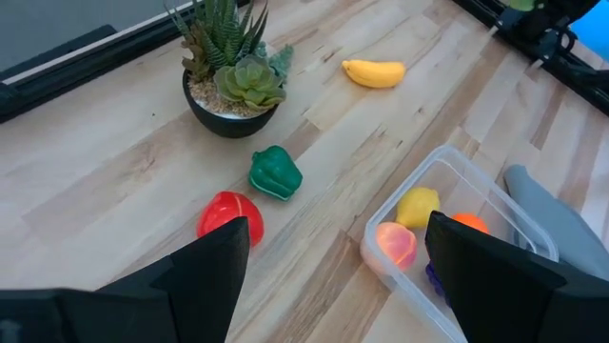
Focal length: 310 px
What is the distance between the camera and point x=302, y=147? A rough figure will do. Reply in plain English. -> The camera is 38 cm from point x=302, y=147.
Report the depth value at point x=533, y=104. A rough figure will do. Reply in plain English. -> I'd say 55 cm.
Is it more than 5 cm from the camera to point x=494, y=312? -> Yes
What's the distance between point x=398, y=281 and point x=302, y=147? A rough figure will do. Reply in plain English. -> About 19 cm, straight-line.
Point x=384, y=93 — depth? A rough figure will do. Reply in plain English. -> Looks like 46 cm.
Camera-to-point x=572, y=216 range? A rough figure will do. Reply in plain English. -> It's 41 cm away.
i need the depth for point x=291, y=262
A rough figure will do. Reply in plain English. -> That's 31 cm.
